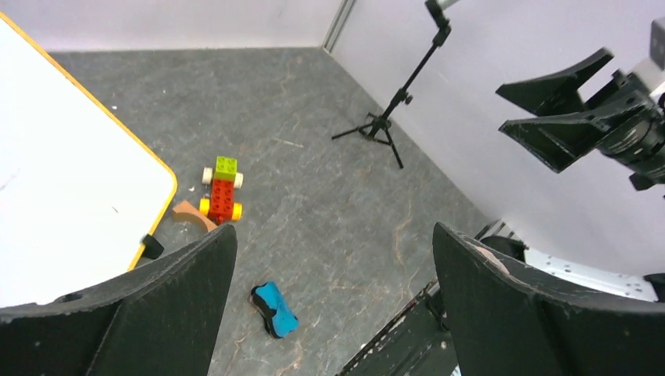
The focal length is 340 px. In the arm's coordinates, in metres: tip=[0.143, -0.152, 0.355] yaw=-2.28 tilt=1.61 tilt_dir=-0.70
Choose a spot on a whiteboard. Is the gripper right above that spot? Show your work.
Whiteboard: pixel (89, 186)
Going straight down, the gripper lands: below the image
Gap right in the image ~ -0.189 m
Gap up in the image ~ 0.174 m
Image right, in the arm's axes = (cos(yaw), sin(yaw)) = (cos(-2.28), sin(-2.28)) = (-0.651, -0.759)
Image up, in the arm's axes = (-sin(yaw), cos(yaw)) = (0.759, -0.651)
Move = gap right * image right + gap up * image up = -0.189 * (-0.651, -0.759) + 0.174 * (0.759, -0.651) = (0.255, 0.030) m
New position = tip + move = (0.143, -0.152) + (0.255, 0.030) = (0.398, -0.122) m
Distance to move = sqrt(0.255**2 + 0.030**2) = 0.257 m
Lined up (within 0.02 m)? 0.257 >= 0.02, so no
